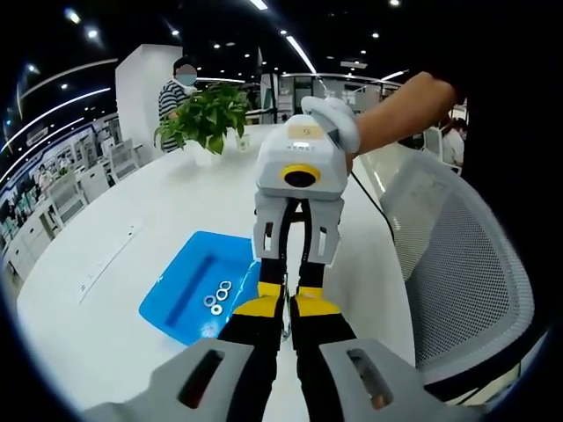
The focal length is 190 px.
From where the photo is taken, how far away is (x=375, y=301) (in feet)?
0.708

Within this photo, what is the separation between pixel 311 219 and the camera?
0.556ft

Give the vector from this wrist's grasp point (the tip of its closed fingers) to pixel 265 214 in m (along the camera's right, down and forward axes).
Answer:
(-0.022, -0.056, 0.059)

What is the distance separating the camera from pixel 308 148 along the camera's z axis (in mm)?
116

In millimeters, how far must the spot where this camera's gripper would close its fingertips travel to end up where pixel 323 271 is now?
50

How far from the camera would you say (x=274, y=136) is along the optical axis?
0.123 m

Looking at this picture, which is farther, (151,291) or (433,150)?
(433,150)

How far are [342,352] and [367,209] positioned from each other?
40.3 cm

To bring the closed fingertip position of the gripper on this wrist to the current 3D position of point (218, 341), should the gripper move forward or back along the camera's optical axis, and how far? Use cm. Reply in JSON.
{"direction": "back", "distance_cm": 6.0}

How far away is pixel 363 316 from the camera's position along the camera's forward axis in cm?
20.1

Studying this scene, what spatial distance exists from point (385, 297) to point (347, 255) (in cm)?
10.0

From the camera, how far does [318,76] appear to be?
4802 millimetres

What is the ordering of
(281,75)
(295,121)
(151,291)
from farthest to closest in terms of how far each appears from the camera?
(281,75) > (151,291) > (295,121)

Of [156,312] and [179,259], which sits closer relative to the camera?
[156,312]

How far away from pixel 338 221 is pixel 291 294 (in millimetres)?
134

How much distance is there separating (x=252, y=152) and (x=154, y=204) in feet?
1.671

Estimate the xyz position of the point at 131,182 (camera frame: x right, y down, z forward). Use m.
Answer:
(-0.747, -0.143, 0.664)

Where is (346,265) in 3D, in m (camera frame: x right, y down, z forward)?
(0.097, 0.086, 0.277)

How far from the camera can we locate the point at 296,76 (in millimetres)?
4940

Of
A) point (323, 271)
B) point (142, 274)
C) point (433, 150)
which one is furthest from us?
point (433, 150)

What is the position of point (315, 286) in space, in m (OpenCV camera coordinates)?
(0.026, 0.064, 0.151)

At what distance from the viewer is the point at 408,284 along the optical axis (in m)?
0.269

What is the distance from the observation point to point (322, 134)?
12.0cm

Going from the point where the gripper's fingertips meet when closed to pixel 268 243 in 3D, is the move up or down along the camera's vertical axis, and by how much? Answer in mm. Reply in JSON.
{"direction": "up", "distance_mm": 30}

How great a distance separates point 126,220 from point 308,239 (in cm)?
54.5

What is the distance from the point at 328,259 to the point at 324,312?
0.256 feet

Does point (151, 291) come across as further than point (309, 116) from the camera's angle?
Yes
